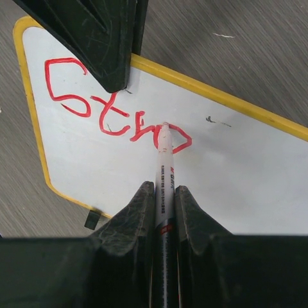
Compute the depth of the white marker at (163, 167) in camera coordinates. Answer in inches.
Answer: The depth is 5.9 inches.
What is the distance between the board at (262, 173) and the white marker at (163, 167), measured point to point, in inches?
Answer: Straight line: 2.9 inches.
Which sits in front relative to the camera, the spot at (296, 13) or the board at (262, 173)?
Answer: Should be the board at (262, 173).
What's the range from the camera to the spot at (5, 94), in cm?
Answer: About 35.9 centimeters from the camera.
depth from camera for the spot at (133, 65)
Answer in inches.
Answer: I'd estimate 6.2 inches.
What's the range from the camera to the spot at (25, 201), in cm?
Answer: It's roughly 36.0 centimeters from the lens.
